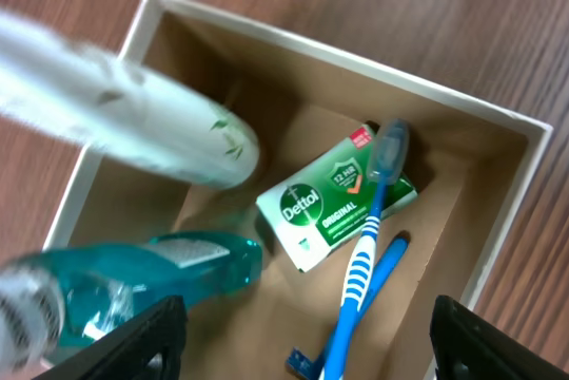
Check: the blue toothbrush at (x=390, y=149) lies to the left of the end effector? no
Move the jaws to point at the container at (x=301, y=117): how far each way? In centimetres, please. 0.6 left, 1.0 up
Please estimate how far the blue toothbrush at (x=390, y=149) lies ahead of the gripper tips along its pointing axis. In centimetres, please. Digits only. 11.6
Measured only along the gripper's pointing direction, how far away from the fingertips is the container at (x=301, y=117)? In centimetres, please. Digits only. 17.5
